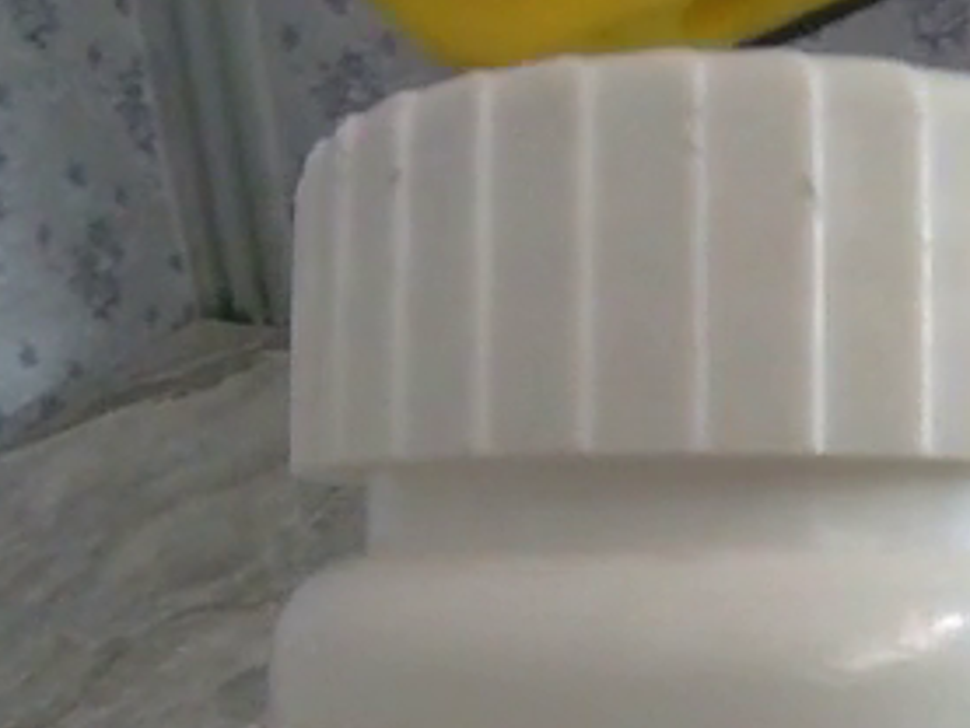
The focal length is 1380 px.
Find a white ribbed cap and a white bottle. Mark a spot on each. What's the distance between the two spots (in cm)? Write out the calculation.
White ribbed cap: at (632, 253), depth ≈ 5.0 cm
White bottle: at (719, 722), depth ≈ 4.8 cm
Gap in the image plane ≈ 1.7 cm
Depth gap = 5.0 - 4.8 = 0.2 cm
Distance = √(gap in the image plane² + depth gap²) = √(1.7² + 0.2²) = 1.7 cm
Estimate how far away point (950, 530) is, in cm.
5.4
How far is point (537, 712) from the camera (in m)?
0.050
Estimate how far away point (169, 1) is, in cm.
65.6
